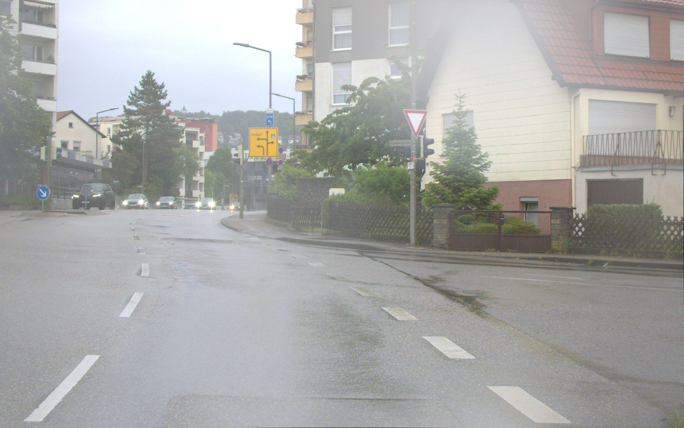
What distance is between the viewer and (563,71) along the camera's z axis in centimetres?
3320

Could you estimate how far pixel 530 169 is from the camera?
34573 mm

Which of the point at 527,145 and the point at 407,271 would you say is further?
the point at 527,145

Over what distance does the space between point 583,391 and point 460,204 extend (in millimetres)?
22048

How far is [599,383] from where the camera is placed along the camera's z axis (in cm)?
996

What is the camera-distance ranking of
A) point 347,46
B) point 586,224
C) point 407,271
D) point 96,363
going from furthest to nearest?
point 347,46, point 586,224, point 407,271, point 96,363

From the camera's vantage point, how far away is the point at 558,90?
33440mm

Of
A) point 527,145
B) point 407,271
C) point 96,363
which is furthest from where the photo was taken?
point 527,145

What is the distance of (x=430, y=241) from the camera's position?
104 ft

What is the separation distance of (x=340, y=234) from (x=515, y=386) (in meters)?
25.7

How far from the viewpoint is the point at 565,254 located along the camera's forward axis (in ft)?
91.7

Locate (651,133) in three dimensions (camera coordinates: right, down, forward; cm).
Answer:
(856, -208, 3354)

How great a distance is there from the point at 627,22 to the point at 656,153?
373 cm

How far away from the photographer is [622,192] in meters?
31.5

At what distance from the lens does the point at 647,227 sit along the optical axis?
27.5 m

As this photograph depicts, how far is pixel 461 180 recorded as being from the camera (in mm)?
32094

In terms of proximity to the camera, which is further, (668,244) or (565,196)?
(565,196)

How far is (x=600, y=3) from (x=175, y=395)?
2722 cm

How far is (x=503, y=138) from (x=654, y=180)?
636 cm

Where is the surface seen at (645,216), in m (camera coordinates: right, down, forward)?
(7.31, 0.16, 29.13)

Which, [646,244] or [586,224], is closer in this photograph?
[646,244]

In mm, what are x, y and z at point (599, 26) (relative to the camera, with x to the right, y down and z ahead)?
(7182, -5017, 33757)

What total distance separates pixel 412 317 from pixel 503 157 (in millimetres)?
21860
